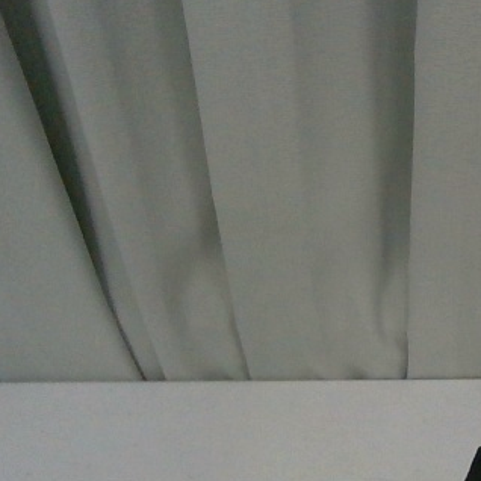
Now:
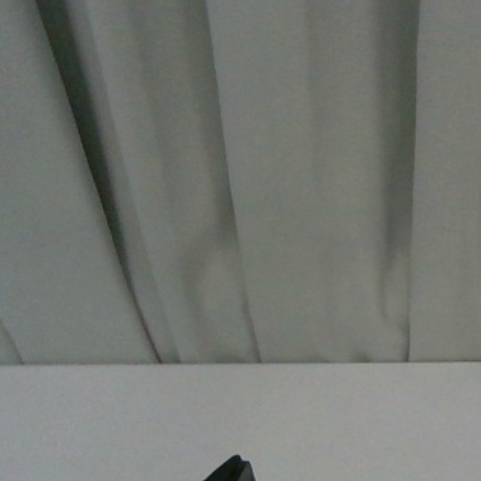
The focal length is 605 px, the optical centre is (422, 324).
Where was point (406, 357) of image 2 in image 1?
[404, 375]
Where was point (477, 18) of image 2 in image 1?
[480, 15]
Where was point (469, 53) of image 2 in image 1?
[472, 54]
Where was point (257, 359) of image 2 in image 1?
[247, 376]
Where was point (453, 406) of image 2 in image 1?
[453, 429]
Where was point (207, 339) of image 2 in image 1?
[193, 356]
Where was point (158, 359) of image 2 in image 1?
[141, 376]
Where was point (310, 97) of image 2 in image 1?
[297, 101]
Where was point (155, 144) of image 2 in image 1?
[128, 152]
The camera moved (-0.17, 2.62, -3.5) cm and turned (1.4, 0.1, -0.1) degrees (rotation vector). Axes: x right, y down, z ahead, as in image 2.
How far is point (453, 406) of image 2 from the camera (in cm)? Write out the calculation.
Same point in image 1: (453, 429)
Lens distortion: small
Corrected for the turn = (453, 429) rotated by (-1.4, -0.1, 0.1) degrees = (452, 444)
Parallax in y = 444 - 406 = 38 px
Pixels from centre = 444 - 324 = 120 px
Depth = (focal length * move down - pixels from centre * move ahead) / parallax = (605 * 2.62 - 120 * (-3.5)) / 38 = (1585.1 - (-420)) / 38 = 2005.1 / 38 = 52.8 cm
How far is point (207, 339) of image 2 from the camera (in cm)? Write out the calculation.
Same point in image 1: (193, 356)
Lens distortion: small
Corrected for the turn = (193, 356) rotated by (-1.4, -0.1, 0.1) degrees = (191, 370)
Parallax in y = 370 - 339 = 31 px
Pixels from centre = 370 - 324 = 46 px
Depth = (focal length * move down - pixels from centre * move ahead) / parallax = (605 * 2.62 - 46 * (-3.5)) / 31 = (1585.1 - (-161)) / 31 = 1746.1 / 31 = 56.3 cm
